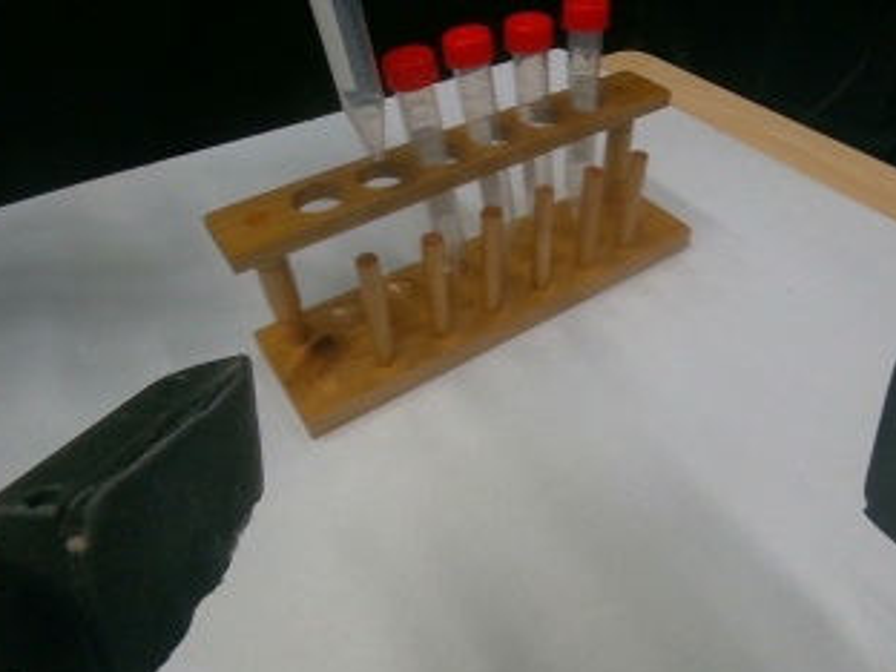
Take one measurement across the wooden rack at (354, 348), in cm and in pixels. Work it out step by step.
True span ≈ 19.5 cm
Edge pixels: (276, 319), (645, 159)
Span in the image = sqrt((645 - 276)^2 + (319 - 159)^2) = 402 px
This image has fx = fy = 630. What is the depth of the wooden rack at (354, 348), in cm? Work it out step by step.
Depth = focal length * true span / span in the image = 630 * 19.5 / 402 = 30.6 cm
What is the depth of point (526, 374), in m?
0.307
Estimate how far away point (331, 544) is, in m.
0.246
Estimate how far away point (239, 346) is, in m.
0.324
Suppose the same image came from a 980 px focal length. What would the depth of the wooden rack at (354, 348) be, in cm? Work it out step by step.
Depth = focal length * true span / span in the image = 980 * 19.5 / 402 = 47.5 cm
